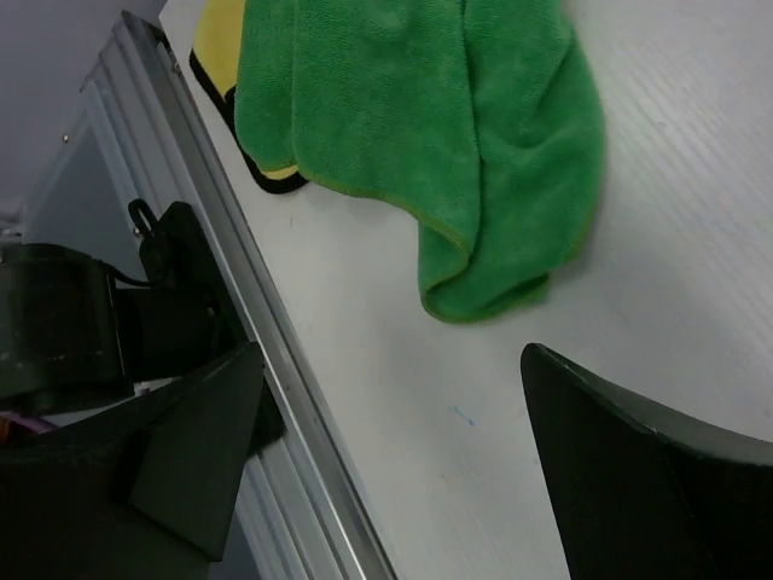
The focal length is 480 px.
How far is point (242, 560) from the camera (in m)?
0.339
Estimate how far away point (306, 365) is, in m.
0.307
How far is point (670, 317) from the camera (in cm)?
19.5
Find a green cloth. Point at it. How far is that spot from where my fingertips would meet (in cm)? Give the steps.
Where the fingertips would meet: at (391, 354), depth ≈ 14.9 cm
Green cloth: at (452, 111), depth ≈ 22.8 cm
Forward = object depth - fingertip depth = 22.8 - 14.9 = 7.9 cm
Right of the fingertips ≈ 2.8 cm
Down from the fingertips ≈ -10.7 cm
Distance = √(forward² + right² + down²) = √(7.9² + 2.8² + (-10.7)²) = 13.6 cm
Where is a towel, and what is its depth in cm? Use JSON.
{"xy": [213, 59], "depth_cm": 32.1}
